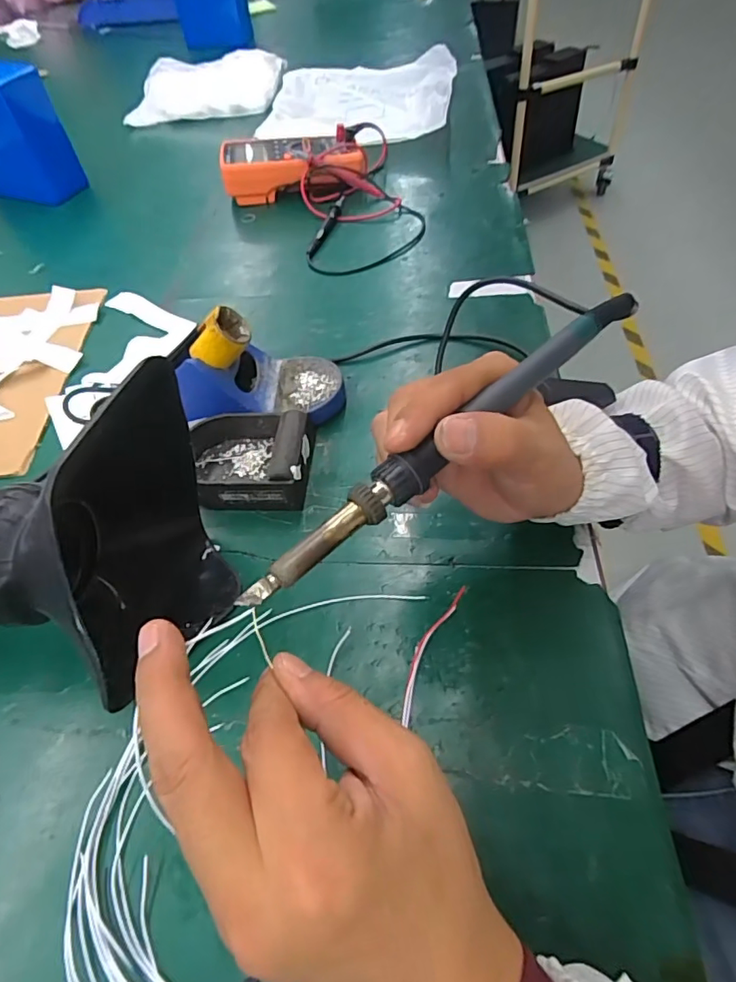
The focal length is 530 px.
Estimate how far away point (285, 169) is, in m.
0.667
